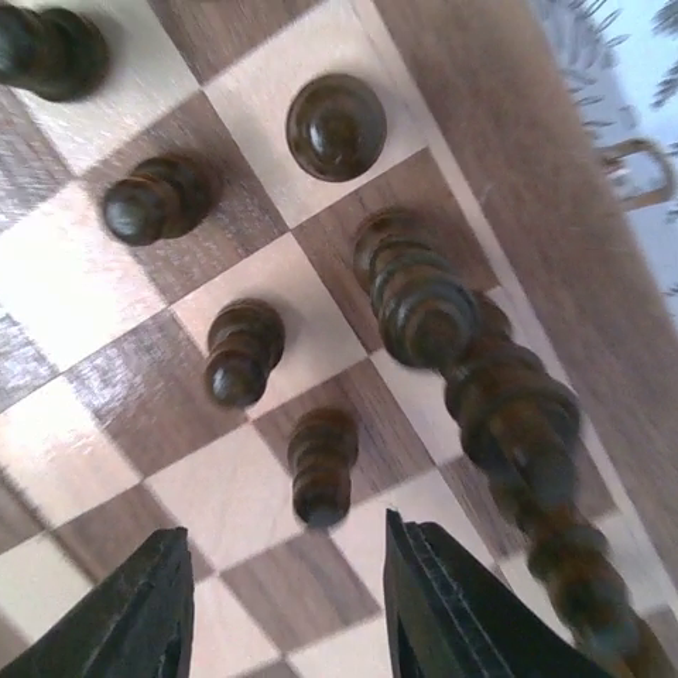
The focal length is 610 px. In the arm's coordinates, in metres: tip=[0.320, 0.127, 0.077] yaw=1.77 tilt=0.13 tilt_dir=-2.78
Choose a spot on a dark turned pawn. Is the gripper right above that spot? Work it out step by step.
Dark turned pawn: at (246, 338)
Where the gripper would land: (302, 509)
Gap right in the image ≈ -0.010 m
Gap up in the image ≈ 0.030 m
Image right, in the arm's axes = (cos(yaw), sin(yaw)) = (cos(1.77), sin(1.77)) = (-0.198, 0.980)
Image up, in the arm's axes = (-sin(yaw), cos(yaw)) = (-0.980, -0.198)
Move = gap right × image right + gap up × image up = -0.010 × (-0.198, 0.980) + 0.030 × (-0.980, -0.198) = (-0.027, -0.016) m
Goal = tip + move = (0.320, 0.127) + (-0.027, -0.016) = (0.293, 0.111) m
Length of the move = √((-0.027)² + (-0.016)²) = 0.031 m
Lined up (within 0.02 m)? 0.031 ≥ 0.02, so no
